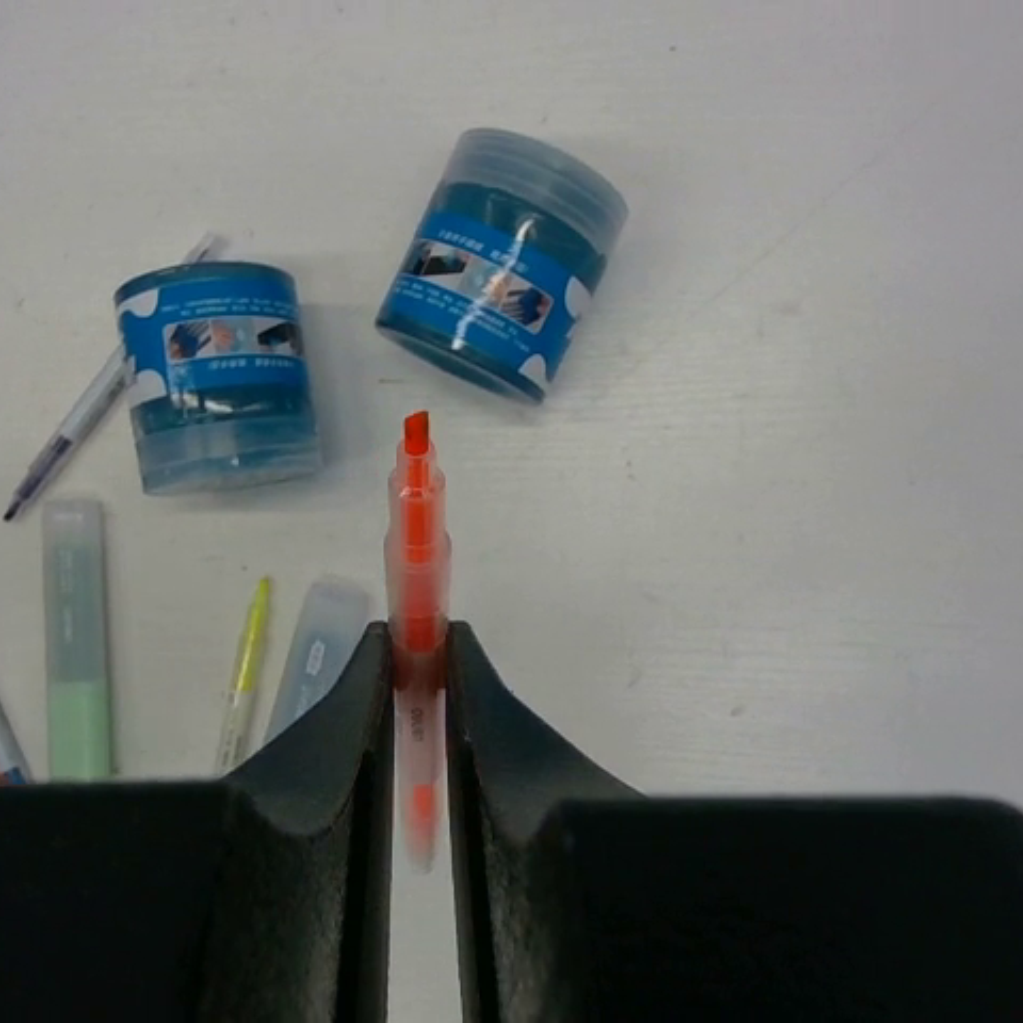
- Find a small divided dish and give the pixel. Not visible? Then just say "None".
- None
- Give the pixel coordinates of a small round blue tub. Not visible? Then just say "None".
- 218,374
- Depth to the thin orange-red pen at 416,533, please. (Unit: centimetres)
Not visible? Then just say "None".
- Approx. 11.7 cm.
